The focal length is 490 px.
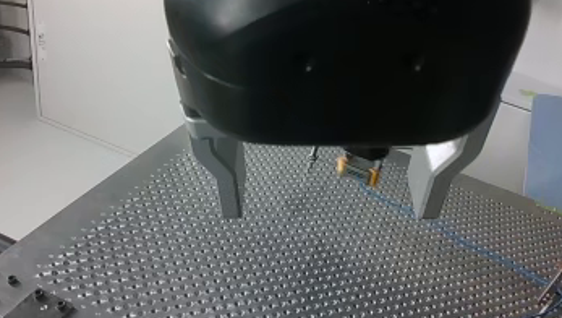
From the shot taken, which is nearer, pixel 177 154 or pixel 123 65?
pixel 177 154

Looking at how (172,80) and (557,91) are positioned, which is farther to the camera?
(172,80)

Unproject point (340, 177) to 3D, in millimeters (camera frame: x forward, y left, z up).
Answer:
(917, -112, -35)

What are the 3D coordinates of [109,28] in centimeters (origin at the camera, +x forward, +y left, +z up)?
(173.2, 58.7, 44.5)

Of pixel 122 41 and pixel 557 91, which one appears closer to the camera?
pixel 557 91

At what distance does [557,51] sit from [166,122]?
1282mm

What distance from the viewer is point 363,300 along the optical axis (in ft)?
2.170

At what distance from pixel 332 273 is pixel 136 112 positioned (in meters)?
1.362

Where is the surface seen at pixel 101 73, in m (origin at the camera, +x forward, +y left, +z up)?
(1.837, 0.655, 0.309)

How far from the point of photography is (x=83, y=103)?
1.938 m

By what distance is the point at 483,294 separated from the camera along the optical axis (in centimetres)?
72.4

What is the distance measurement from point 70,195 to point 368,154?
1.359m

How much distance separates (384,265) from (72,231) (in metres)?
0.445

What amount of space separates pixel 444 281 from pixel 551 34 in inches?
35.27

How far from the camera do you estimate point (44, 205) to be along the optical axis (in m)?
1.690

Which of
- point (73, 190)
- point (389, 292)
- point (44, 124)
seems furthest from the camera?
point (44, 124)

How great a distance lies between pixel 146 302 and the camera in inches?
23.10

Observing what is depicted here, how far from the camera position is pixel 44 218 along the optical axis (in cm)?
164.2

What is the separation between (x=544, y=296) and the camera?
716 millimetres

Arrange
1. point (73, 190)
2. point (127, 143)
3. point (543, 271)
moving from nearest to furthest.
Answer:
point (543, 271), point (73, 190), point (127, 143)

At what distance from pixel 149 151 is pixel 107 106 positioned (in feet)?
3.745

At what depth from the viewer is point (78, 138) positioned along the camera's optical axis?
2.040 meters

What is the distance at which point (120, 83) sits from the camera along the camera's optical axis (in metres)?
1.827
